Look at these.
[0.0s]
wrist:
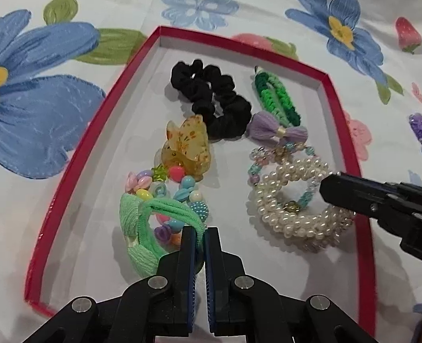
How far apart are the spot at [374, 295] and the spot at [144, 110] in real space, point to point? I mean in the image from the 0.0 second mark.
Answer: 22.9 centimetres
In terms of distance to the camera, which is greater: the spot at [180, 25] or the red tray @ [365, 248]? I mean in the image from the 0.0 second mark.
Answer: The spot at [180, 25]
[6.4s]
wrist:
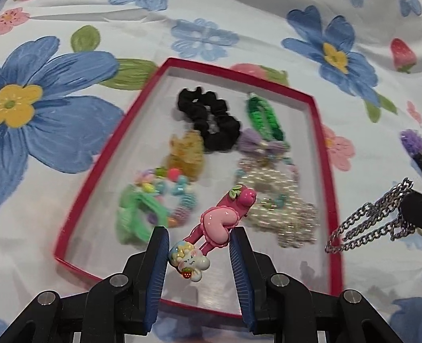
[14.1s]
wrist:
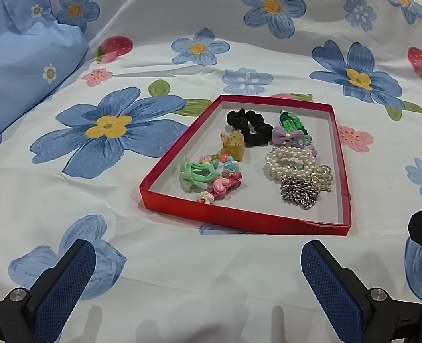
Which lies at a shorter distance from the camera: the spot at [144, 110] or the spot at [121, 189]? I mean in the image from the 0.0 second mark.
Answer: The spot at [121, 189]
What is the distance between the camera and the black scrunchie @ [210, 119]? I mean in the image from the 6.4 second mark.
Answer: 26.8 centimetres
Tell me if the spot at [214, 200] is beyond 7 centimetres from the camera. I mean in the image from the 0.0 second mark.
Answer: Yep
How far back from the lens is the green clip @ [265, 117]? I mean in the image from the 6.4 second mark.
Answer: 29.5 centimetres
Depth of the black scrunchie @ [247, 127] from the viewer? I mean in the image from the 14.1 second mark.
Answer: 35.5 centimetres
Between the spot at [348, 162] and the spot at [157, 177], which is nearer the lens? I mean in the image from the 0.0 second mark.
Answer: The spot at [157, 177]
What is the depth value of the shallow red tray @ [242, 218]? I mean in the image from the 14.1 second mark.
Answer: 21.7 centimetres
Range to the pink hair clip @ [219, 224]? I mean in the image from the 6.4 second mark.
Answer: 12.2 centimetres
